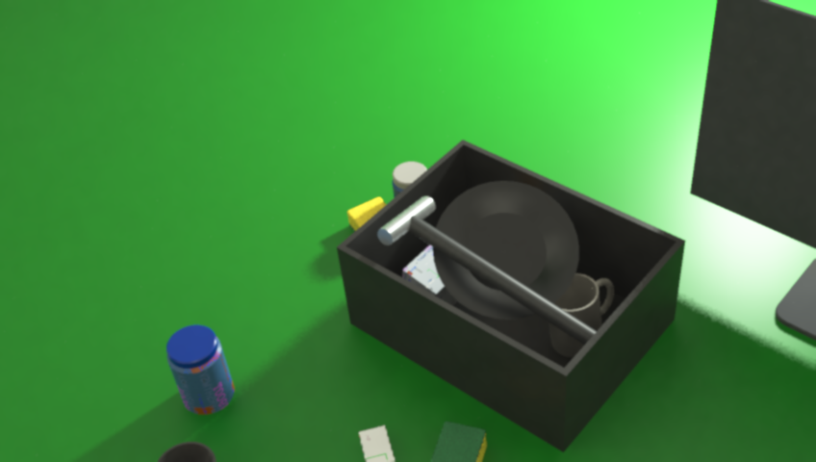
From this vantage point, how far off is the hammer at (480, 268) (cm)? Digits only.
150
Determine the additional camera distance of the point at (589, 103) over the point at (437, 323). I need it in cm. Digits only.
53
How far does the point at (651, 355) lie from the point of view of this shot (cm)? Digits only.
157
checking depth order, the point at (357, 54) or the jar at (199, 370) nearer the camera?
jar at (199, 370)
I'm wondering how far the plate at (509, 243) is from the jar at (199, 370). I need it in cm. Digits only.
48
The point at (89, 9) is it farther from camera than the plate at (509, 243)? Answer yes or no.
yes
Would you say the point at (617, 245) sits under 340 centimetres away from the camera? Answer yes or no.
yes
